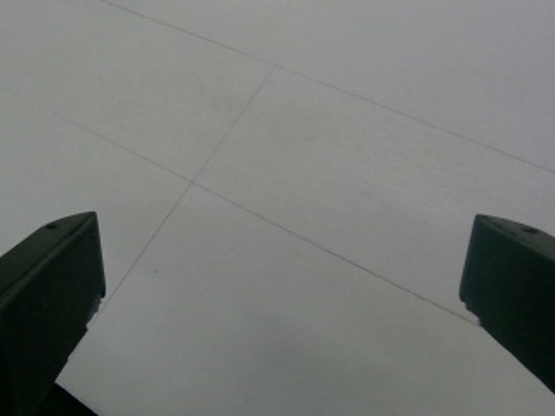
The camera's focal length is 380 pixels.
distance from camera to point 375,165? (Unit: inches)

Approx. 8.0 inches

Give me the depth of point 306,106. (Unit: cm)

Approx. 21.7 centimetres

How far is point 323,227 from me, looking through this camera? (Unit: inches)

Approx. 7.3 inches

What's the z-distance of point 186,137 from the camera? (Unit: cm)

Approx. 20.6 centimetres

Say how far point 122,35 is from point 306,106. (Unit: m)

Approx. 0.132 metres

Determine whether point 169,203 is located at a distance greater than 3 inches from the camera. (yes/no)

Yes

